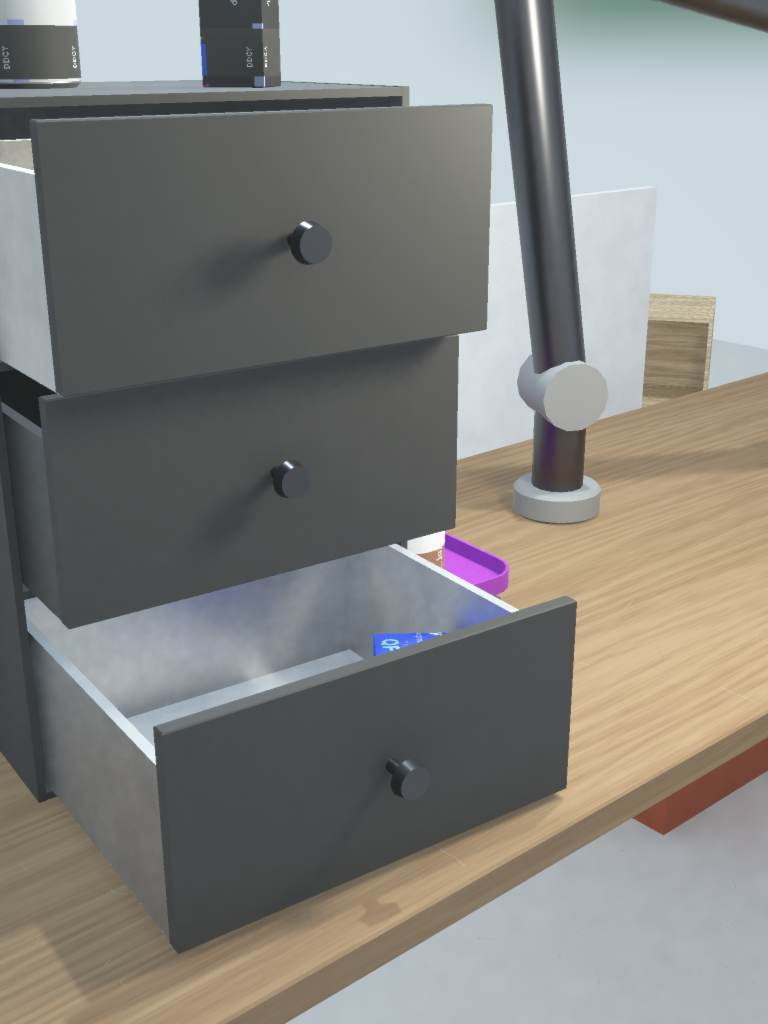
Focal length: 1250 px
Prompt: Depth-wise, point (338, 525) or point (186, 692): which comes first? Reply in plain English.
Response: Comparing how far point (338, 525) and point (186, 692) are from the camera, the nearer is point (338, 525).

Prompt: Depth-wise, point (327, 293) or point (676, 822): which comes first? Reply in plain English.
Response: Comparing how far point (327, 293) and point (676, 822) are from the camera, the nearer is point (327, 293).

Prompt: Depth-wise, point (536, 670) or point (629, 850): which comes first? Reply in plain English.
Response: Comparing how far point (536, 670) and point (629, 850) are from the camera, the nearer is point (536, 670).

